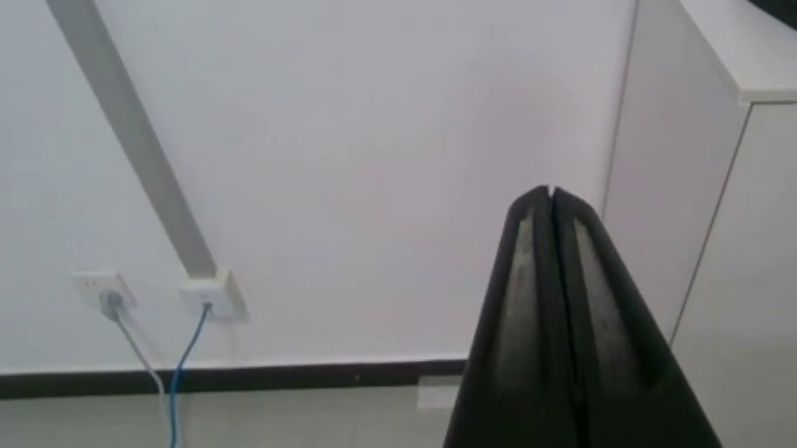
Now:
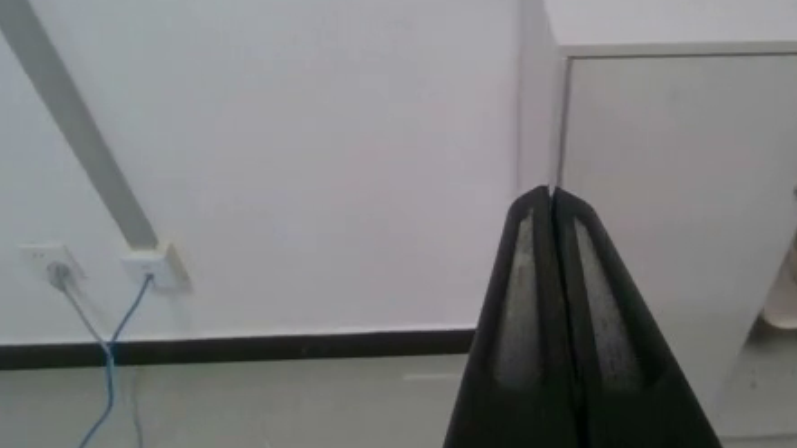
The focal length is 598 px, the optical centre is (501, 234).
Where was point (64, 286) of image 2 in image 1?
[116, 314]
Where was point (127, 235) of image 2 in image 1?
[186, 263]
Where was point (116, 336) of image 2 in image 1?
[168, 365]
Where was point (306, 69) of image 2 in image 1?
[392, 94]
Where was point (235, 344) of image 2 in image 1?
[289, 372]
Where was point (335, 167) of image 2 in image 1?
[411, 194]
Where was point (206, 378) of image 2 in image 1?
[258, 407]
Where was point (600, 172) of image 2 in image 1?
[757, 223]
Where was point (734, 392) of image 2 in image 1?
out of view
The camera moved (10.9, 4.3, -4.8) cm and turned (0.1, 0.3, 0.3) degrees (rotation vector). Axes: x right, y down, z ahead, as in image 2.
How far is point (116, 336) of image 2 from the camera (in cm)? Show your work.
Same point in image 1: (168, 365)
Lens distortion: small
Corrected for the turn = (168, 365) rotated by (-0.1, -0.3, -0.3) degrees = (164, 368)
Parallax in x = 164 - 116 = 48 px
Pixels from centre = 164 - 501 = -337 px
Depth = (focal length * move right - pixels from centre * move ahead) / parallax = (598 * 10.9 - (-337) * (-4.8)) / 48 = (6518.2 - 1617.6) / 48 = 4900.6 / 48 = 102.1 cm
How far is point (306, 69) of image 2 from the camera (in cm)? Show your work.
Same point in image 1: (392, 94)
Lens distortion: small
Corrected for the turn = (392, 94) rotated by (-0.1, -0.3, -0.3) degrees = (388, 96)
Parallax in x = 388 - 306 = 82 px
Pixels from centre = 388 - 501 = -113 px
Depth = (focal length * move right - pixels from centre * move ahead) / parallax = (598 * 10.9 - (-113) * (-4.8)) / 82 = (6518.2 - 542.4) / 82 = 5975.8 / 82 = 72.9 cm
